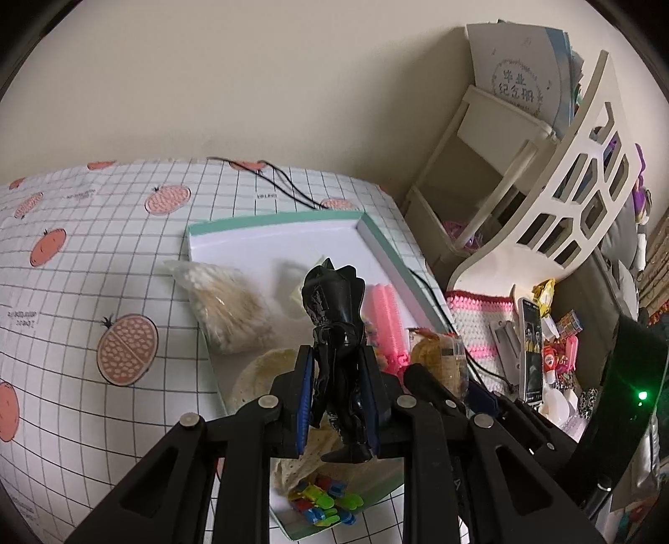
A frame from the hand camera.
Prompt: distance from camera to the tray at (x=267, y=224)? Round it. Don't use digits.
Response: Twenty-eight centimetres.

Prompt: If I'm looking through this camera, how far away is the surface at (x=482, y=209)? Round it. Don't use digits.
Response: Thirty-five centimetres.

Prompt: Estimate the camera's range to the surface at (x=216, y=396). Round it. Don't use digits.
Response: Eighteen centimetres.

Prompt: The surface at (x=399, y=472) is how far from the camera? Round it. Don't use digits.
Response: Sixteen centimetres.

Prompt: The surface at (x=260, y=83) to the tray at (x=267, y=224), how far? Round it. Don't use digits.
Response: Twenty-six centimetres.

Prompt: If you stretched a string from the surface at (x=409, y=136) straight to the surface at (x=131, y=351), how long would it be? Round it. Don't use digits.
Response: Fifty-six centimetres.

